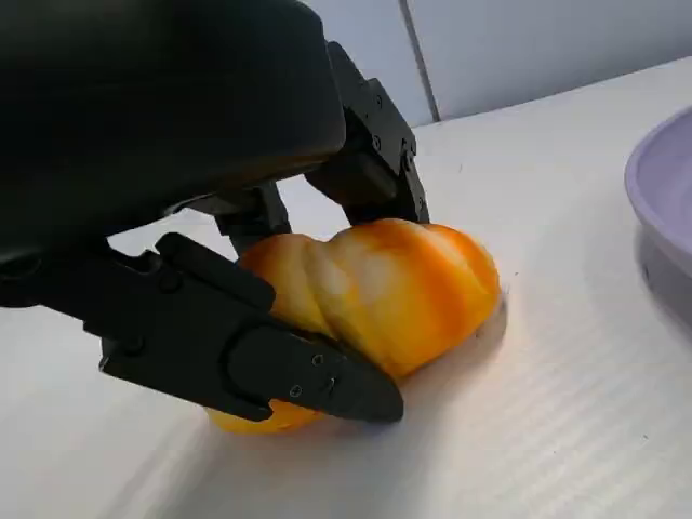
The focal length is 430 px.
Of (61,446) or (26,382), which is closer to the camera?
(61,446)

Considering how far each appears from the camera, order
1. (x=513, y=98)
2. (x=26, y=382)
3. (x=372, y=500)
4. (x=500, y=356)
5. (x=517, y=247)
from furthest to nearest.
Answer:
(x=513, y=98) > (x=26, y=382) > (x=517, y=247) > (x=500, y=356) > (x=372, y=500)

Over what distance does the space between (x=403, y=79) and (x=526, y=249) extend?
305 millimetres

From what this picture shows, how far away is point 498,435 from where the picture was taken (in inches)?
4.39

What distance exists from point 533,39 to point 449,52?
0.073 m

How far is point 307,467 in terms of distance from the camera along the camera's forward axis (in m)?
0.129

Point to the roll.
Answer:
(378, 292)

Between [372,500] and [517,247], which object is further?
[517,247]

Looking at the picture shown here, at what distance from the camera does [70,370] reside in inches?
10.26

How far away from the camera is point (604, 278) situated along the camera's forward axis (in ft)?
0.494

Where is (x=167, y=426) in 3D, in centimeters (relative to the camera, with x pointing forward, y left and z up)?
(17.7, 7.7, -7.0)

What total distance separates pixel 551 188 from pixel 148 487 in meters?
0.226

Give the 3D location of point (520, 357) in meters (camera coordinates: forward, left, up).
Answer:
(0.132, -0.052, -0.030)

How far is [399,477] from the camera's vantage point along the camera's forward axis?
0.112 m

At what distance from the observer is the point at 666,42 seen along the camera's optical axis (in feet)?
1.103

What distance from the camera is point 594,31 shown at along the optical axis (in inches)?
13.56

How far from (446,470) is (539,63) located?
377 millimetres

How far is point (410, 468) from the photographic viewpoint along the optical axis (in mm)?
113
